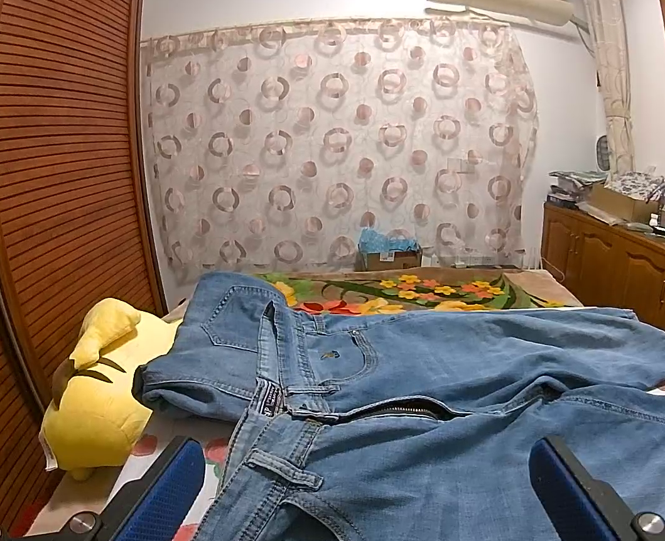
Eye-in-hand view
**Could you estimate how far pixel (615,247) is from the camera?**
142.4 cm

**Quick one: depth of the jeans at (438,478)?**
24.3 cm

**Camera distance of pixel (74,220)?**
79.8 cm

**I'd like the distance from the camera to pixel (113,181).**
98.7 cm

